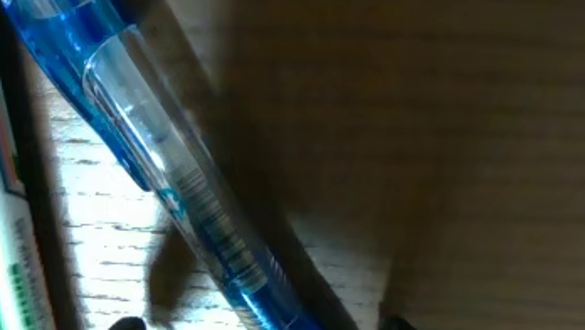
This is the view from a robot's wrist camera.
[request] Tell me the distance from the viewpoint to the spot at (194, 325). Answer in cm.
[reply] 10.0 cm
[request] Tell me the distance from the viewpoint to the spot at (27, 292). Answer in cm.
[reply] 8.4 cm
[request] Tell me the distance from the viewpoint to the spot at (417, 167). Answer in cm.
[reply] 8.6 cm
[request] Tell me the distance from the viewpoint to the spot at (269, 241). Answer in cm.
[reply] 9.2 cm
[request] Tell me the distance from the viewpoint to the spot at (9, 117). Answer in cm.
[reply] 8.4 cm
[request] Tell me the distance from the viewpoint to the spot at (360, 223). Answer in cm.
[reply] 9.0 cm
